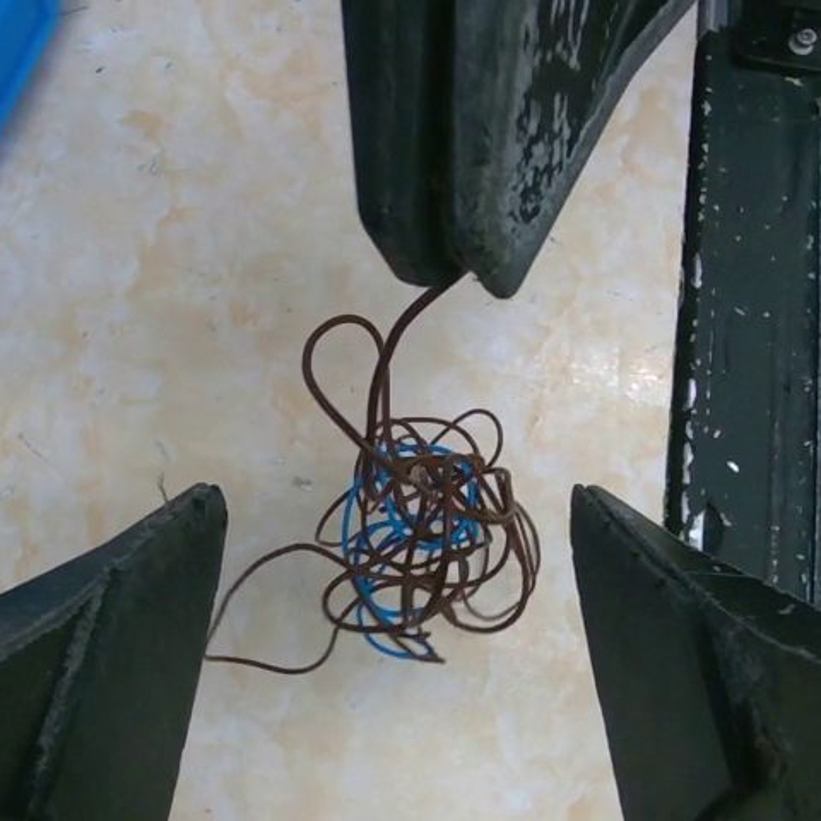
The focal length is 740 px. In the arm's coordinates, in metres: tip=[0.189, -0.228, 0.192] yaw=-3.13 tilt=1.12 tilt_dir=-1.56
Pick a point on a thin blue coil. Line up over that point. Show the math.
Thin blue coil: at (385, 534)
Where the gripper would land: (395, 557)
Offset right in the image ~ -0.005 m
Offset up in the image ~ 0.010 m
Image right, in the arm's axes = (cos(yaw), sin(yaw)) = (cos(-3.13), sin(-3.13)) = (-1.000, -0.012)
Image up, in the arm's axes = (-sin(yaw), cos(yaw)) = (0.012, -1.000)
Move = offset right * image right + offset up * image up = -0.005 * (-1.000, -0.012) + 0.010 * (0.012, -1.000) = (0.005, -0.010) m
Target = tip + move = (0.189, -0.228) + (0.005, -0.010) = (0.194, -0.238) m
Distance to move = sqrt(0.005**2 + (-0.010)**2) = 0.011 m
Lined up before the move (within 0.02 m)? 0.011 < 0.02, so yes
